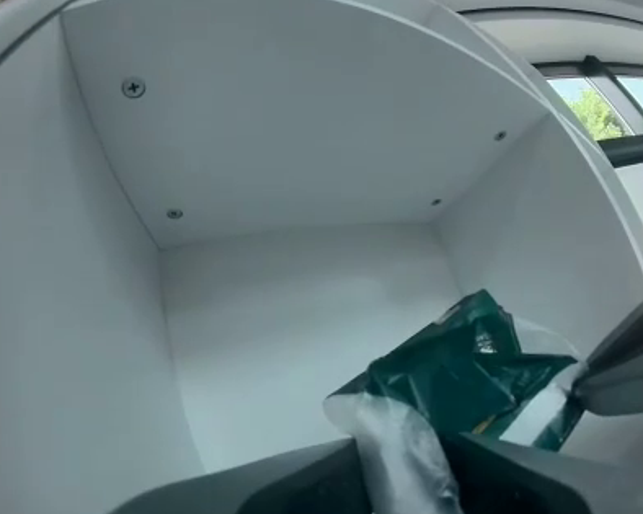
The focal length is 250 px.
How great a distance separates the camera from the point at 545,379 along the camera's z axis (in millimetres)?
86

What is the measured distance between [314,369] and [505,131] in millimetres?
328

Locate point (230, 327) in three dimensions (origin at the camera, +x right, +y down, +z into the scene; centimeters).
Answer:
(-9.3, 6.7, 24.6)

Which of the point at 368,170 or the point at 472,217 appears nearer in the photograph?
the point at 368,170

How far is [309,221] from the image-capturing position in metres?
0.31

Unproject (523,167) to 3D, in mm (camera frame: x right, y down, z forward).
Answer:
(218, -116, 219)

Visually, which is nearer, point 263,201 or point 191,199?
point 191,199

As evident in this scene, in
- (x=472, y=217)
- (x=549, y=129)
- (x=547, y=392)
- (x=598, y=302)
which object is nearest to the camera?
(x=547, y=392)

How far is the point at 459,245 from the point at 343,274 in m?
0.18

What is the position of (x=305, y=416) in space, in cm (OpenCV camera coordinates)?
(-2.3, 15.5, 21.7)

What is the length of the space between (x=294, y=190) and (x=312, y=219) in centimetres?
5.3

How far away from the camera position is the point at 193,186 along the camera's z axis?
0.23 m

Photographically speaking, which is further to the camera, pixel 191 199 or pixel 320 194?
pixel 320 194

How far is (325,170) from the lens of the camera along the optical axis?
24.7 cm

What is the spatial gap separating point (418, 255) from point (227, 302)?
0.25m

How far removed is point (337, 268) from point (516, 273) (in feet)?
0.72

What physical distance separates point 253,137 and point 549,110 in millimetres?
286

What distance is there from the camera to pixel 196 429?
19.7 centimetres

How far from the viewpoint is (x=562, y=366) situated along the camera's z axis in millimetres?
86

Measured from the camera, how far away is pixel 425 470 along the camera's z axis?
0.06 m

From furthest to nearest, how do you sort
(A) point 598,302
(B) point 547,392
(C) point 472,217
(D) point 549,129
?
(C) point 472,217, (D) point 549,129, (A) point 598,302, (B) point 547,392

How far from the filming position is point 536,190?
8.11 inches

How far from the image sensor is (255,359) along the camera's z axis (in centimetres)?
23.6
